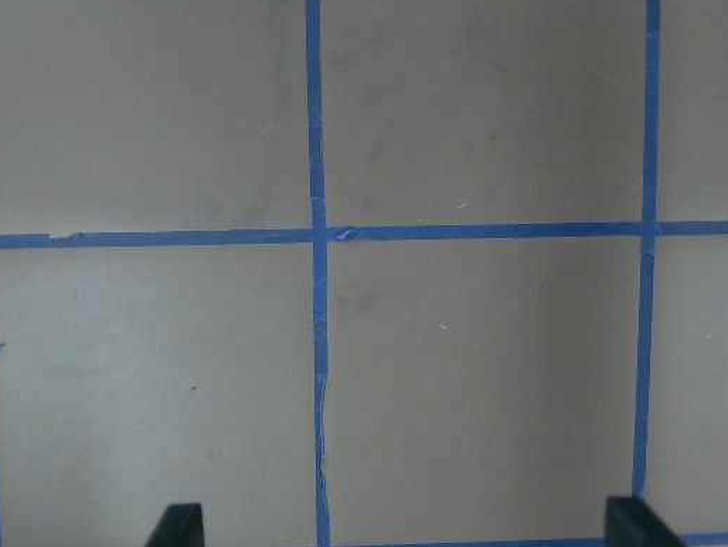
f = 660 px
In this picture, how far from the camera is pixel (173, 74)? Answer: About 0.446 meters.
depth from camera for pixel (343, 257) Answer: About 0.466 meters.
How far back from the lens is pixel (6, 294)? Answer: About 0.457 meters.
Depth to pixel (385, 454), please. Answer: About 0.484 meters.
If you measured straight from pixel (343, 257) to pixel (162, 336) with a ruler, what would you get? Answer: About 0.141 meters.
need distance pixel (261, 403) to pixel (173, 74) Answer: About 0.238 meters.
At what distance from the camera does pixel (162, 336) appear? Answer: About 0.466 meters.
